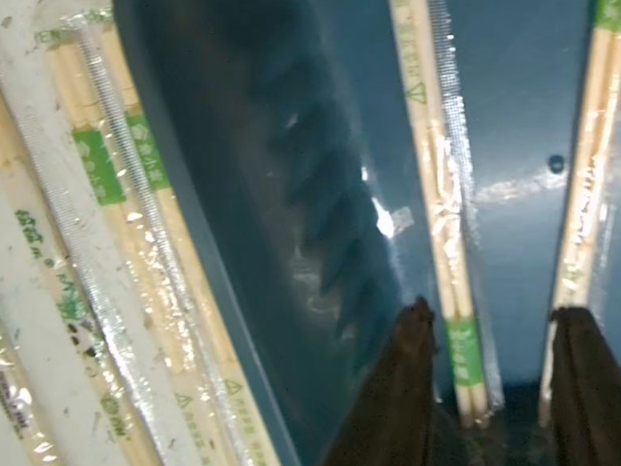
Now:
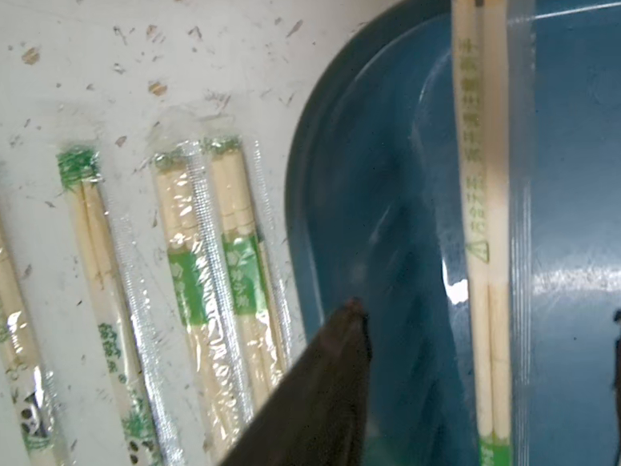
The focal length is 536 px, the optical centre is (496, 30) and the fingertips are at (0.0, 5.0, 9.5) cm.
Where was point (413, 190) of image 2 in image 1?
[310, 44]
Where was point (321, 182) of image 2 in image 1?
[166, 3]
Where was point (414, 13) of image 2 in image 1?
out of view
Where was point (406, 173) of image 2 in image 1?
[300, 25]
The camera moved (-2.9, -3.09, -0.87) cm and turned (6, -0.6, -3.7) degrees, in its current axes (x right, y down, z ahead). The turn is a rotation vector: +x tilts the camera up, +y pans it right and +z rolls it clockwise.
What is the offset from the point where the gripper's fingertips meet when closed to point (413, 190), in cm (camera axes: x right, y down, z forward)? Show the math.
Same point in image 1: (310, 44)
Lens distortion: small, but non-square pixels can throw off triangulation
Estimated depth ≈ 17.5 cm
Right of the camera ≈ -2.7 cm
Down from the camera ≈ 4.9 cm
Offset = (right, down, depth) - fingertips = (-2.7, 4.9, 17.5) - (0.0, 5.0, 9.5) = (-2.7, -0.1, 8.0) cm
Between the fingers? no
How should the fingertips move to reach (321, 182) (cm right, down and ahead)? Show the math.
Same point in image 1: (166, 3)
Lens distortion: small
Corrected for the turn = (166, 3) rotated by (-6, 0.6, 3.7) degrees = (175, 38)
Disparity in x = 175 - 321 = -146 px
Pixels from centre = 175 - 496 = -321 px
Depth = (focal length × move right - pixels from centre × move ahead) / disparity = (536 × (-2.9) - (-321) × (-0.87)) / (-146) = (-1554.4 - 279.27) / (-146) = -1833.67 / (-146) = 12.6 cm
Right of the camera ≈ -4.1 cm
Down from the camera ≈ 3.3 cm
Offset = (right, down, depth) - fingertips = (-4.1, 3.3, 12.6) - (0.0, 5.0, 9.5) = (-4.1, -1.7, 3.1) cm
Between the fingers? no
